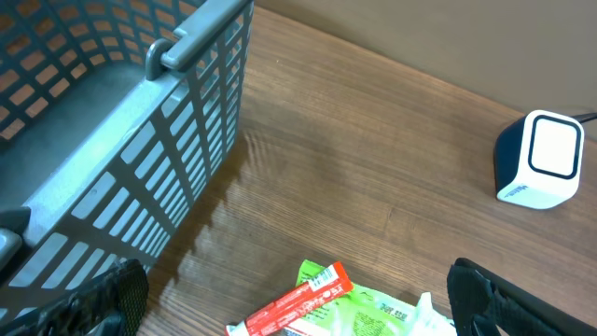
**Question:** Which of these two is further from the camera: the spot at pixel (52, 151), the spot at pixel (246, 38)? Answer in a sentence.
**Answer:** The spot at pixel (52, 151) is more distant.

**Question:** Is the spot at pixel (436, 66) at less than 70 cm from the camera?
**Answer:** Yes

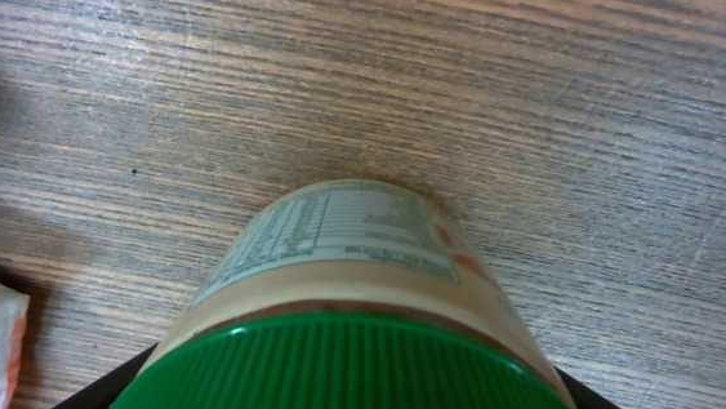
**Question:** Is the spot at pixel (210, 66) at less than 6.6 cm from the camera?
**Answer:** No

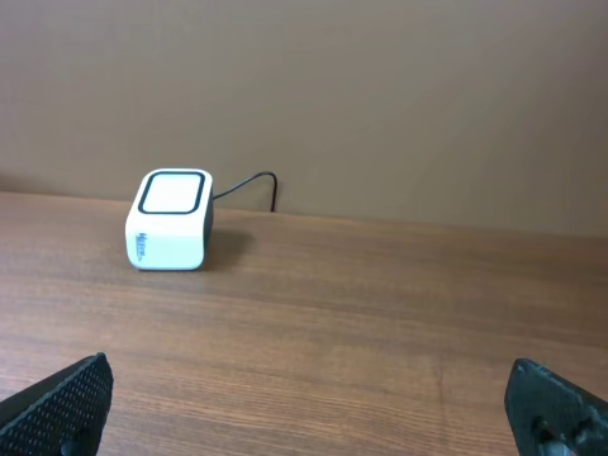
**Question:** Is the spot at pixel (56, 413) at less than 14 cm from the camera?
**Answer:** Yes

